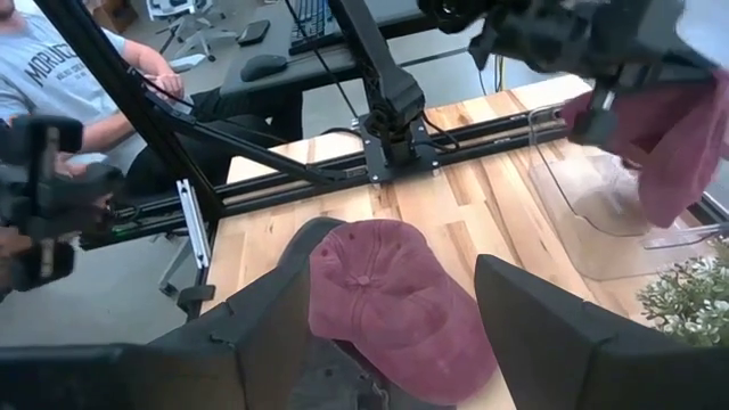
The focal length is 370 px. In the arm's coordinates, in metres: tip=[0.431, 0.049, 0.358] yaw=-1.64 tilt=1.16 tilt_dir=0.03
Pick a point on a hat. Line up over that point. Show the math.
Hat: pixel (391, 305)
Spot straight below the gripper: below the picture
Error right in the picture ≈ -0.041 m
Error up in the picture ≈ 0.157 m
Picture right, in the arm's axes = (cos(yaw), sin(yaw)) = (cos(-1.64), sin(-1.64)) = (-0.069, -0.998)
Picture up, in the arm's axes = (-sin(yaw), cos(yaw)) = (0.998, -0.069)
Move = error right × picture right + error up × picture up = -0.041 × (-0.069, -0.998) + 0.157 × (0.998, -0.069) = (0.160, 0.030) m
New position = tip + move = (0.431, 0.049) + (0.160, 0.030) = (0.591, 0.079) m
Length of the move = √(0.160² + 0.030²) = 0.163 m
Lined up before the move (within 0.02 m)? 0.163 ≥ 0.02, so no
